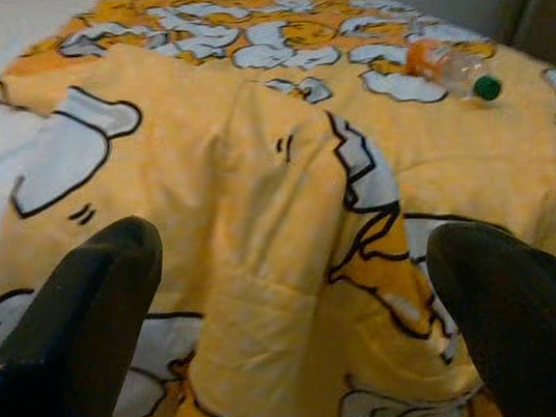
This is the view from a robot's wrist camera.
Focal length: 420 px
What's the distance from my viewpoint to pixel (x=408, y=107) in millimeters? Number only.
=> 477
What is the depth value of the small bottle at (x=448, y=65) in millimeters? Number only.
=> 525
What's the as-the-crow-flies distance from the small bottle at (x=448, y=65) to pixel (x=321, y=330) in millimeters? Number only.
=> 372
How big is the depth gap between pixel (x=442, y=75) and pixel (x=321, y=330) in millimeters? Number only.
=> 155
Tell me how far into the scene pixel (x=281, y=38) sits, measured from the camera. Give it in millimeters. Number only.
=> 701
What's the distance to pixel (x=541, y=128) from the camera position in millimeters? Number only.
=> 457
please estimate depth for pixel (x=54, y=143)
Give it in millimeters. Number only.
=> 372
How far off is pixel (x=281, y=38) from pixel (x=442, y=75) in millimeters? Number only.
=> 292
